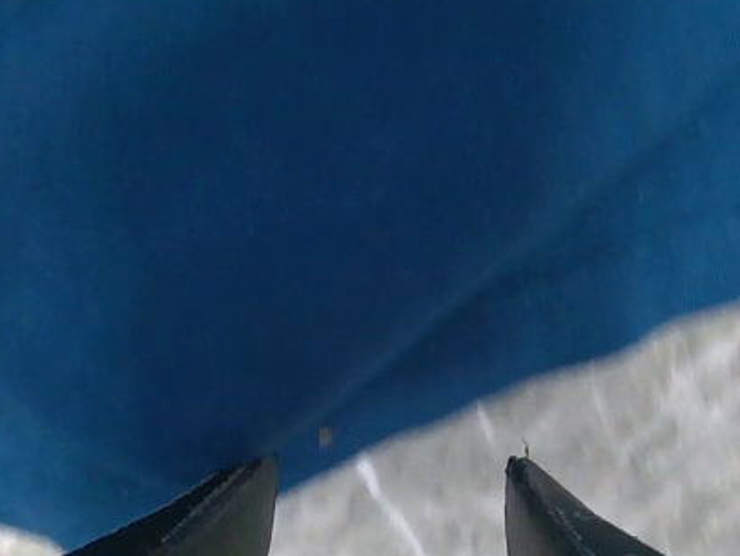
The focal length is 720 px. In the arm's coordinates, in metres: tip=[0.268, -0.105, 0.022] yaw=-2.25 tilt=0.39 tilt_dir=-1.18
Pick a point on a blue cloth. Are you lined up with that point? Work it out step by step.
Blue cloth: at (186, 208)
Going straight down, the gripper lands at: (379, 436)
Offset right in the image ~ -0.032 m
Offset up in the image ~ 0.056 m
Image right, in the arm's axes = (cos(yaw), sin(yaw)) = (cos(-2.25), sin(-2.25)) = (-0.628, -0.778)
Image up, in the arm's axes = (-sin(yaw), cos(yaw)) = (0.778, -0.628)
Move = offset right * image right + offset up * image up = -0.032 * (-0.628, -0.778) + 0.056 * (0.778, -0.628) = (0.064, -0.010) m
New position = tip + move = (0.268, -0.105) + (0.064, -0.010) = (0.332, -0.115) m
Distance to move = sqrt(0.064**2 + (-0.010)**2) = 0.065 m
Lined up (within 0.02 m)? 0.065 >= 0.02, so no
